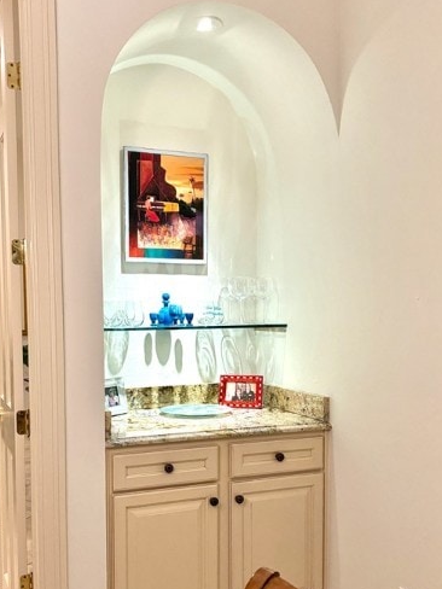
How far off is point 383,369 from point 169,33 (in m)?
1.57

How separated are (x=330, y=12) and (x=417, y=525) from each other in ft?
6.34

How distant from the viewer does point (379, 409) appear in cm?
246

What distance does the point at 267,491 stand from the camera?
2.64 meters

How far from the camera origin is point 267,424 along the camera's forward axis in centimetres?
270

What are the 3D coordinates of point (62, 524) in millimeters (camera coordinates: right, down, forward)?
(-540, 781, 2252)

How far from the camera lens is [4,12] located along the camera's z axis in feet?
7.65

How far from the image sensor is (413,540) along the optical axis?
89.2 inches

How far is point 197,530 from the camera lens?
99.0 inches

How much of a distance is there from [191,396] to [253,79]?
144 centimetres

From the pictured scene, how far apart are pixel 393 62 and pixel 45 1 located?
3.84 ft

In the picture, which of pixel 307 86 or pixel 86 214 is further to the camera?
pixel 307 86

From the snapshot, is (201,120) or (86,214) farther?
(201,120)

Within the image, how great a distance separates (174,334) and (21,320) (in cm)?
98

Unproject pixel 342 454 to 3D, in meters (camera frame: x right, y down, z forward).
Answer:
(0.48, 0.63, 2.68)

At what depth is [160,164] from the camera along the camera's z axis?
3162 millimetres

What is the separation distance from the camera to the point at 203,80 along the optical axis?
3294 millimetres

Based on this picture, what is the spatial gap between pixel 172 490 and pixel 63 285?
853mm

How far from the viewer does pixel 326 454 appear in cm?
276

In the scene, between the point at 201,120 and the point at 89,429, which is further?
the point at 201,120

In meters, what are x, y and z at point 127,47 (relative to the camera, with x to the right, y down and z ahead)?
(-0.37, -0.97, 2.80)
